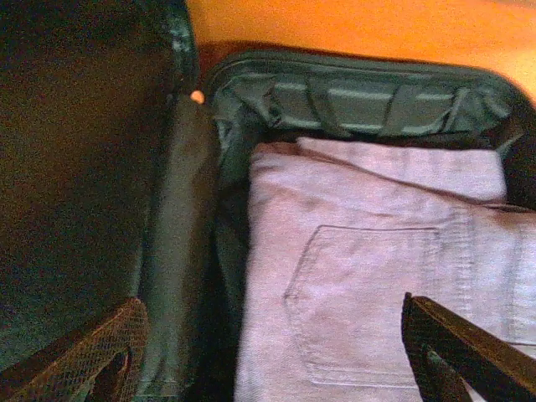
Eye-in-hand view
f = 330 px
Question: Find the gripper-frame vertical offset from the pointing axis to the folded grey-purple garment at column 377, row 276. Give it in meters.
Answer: 0.104 meters down

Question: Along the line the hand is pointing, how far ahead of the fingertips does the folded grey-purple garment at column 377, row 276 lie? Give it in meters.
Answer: 0.143 meters

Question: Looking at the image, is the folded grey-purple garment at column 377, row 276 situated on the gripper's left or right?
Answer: right

